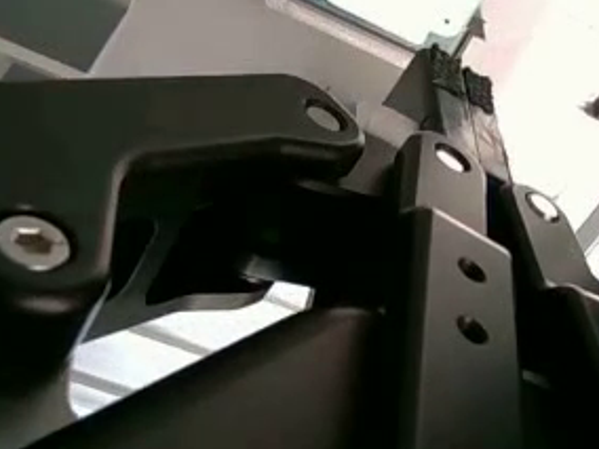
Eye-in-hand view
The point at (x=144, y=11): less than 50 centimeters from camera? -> yes
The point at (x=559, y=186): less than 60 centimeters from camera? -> yes
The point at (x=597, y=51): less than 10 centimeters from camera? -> no
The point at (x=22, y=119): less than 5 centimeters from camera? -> no
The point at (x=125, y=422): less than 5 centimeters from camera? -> no
